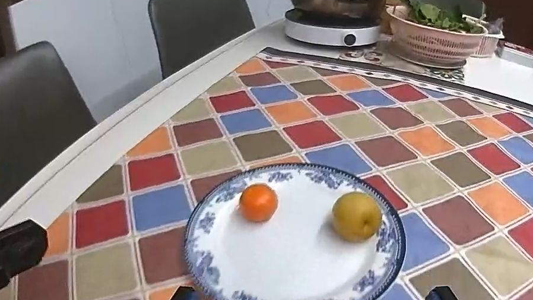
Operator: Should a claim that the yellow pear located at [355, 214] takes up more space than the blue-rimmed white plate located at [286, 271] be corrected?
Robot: yes
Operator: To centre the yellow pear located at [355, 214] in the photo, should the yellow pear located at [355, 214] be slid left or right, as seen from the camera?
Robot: left
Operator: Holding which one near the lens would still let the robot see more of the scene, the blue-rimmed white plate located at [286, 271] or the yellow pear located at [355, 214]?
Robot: the yellow pear
